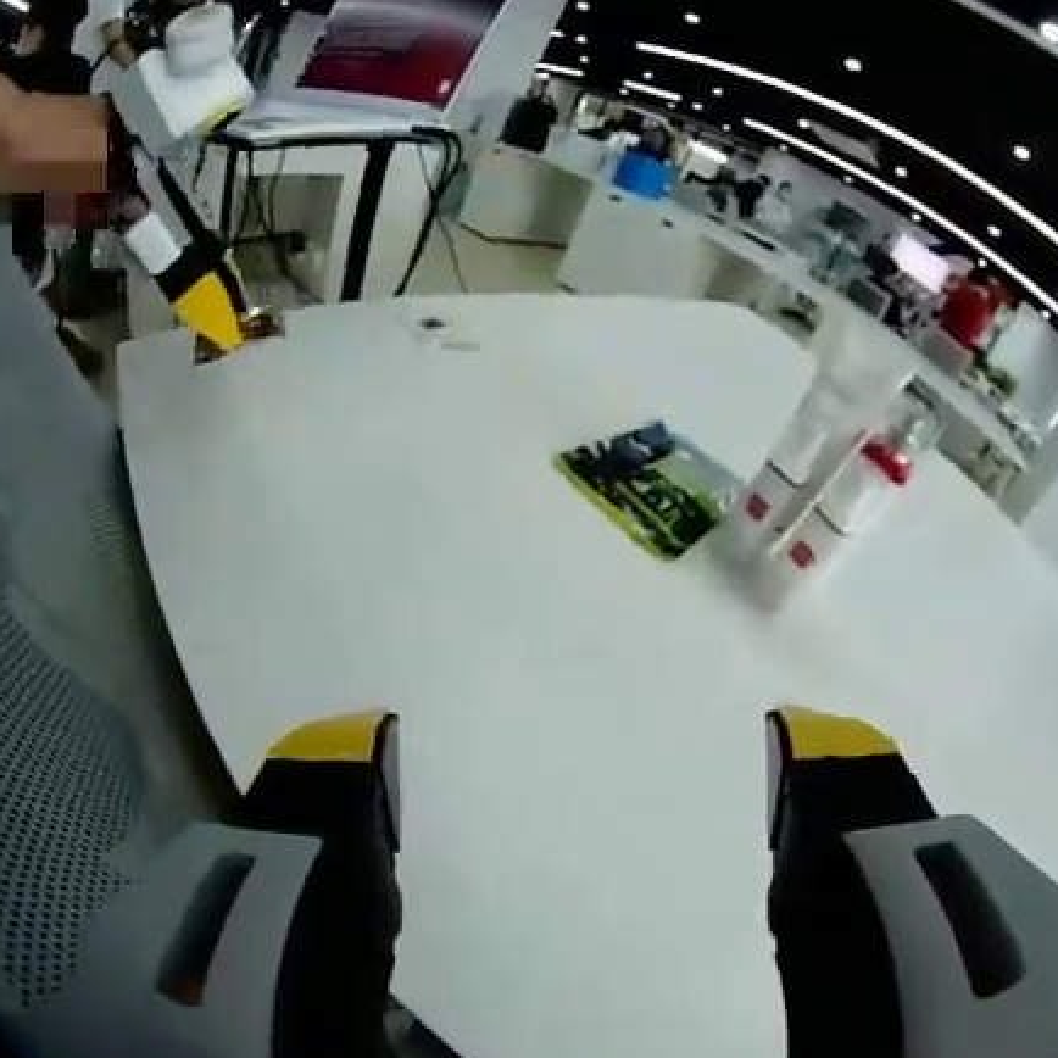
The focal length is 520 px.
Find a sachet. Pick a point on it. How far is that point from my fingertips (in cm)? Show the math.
Where the fingertips would meet: pixel (625, 704), depth ≈ 12.8 cm
Sachet: pixel (647, 486), depth ≈ 40.2 cm
Forward = object depth - fingertip depth = 40.2 - 12.8 = 27.4 cm
Right of the fingertips ≈ 3.9 cm
Down from the fingertips ≈ -6.2 cm
Distance = √(forward² + right² + down²) = √(27.4² + 3.9² + (-6.2)²) = 28.4 cm
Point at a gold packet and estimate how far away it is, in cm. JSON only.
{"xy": [252, 327], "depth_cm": 24.3}
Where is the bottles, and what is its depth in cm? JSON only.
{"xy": [808, 491], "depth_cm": 30.7}
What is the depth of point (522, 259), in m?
3.32
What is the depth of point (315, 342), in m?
0.39
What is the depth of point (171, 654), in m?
0.17
